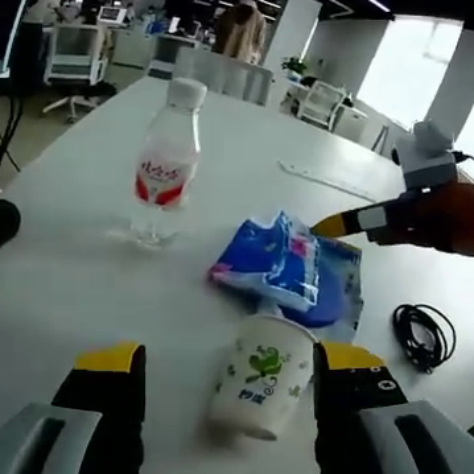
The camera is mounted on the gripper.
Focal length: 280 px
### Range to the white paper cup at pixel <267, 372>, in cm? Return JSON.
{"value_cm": 16.1}

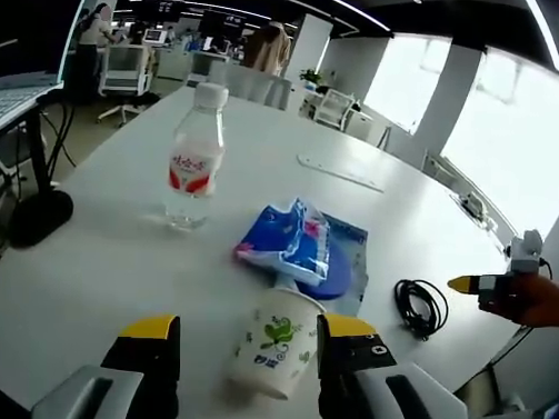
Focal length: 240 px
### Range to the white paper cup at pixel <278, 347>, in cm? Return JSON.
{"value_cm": 14.9}

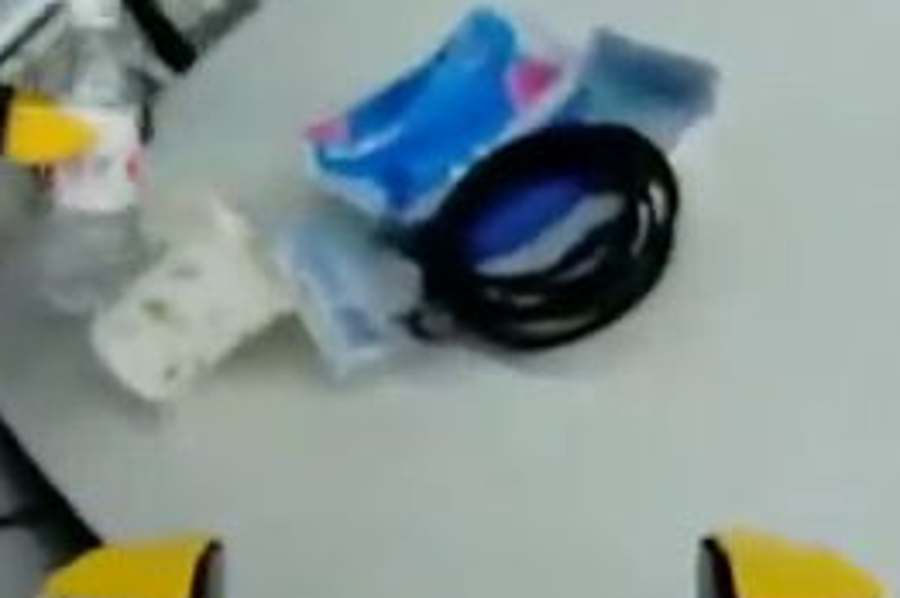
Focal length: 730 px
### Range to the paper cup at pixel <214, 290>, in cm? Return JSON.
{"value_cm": 29.6}

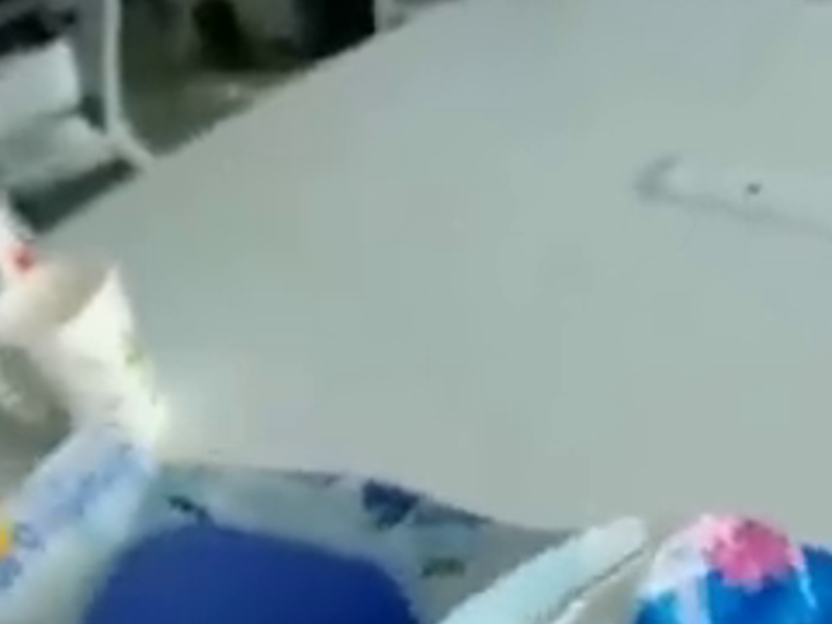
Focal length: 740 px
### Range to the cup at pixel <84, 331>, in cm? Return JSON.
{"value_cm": 28.2}

